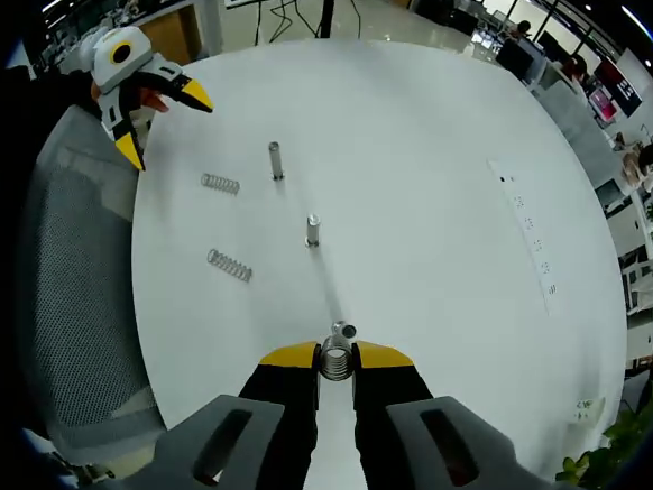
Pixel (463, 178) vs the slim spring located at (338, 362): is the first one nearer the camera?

no

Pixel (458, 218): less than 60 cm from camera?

yes

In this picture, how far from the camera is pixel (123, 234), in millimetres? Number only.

254

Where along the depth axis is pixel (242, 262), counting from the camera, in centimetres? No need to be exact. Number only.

24

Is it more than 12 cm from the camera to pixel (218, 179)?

yes

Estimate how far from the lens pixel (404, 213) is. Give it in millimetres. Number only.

280

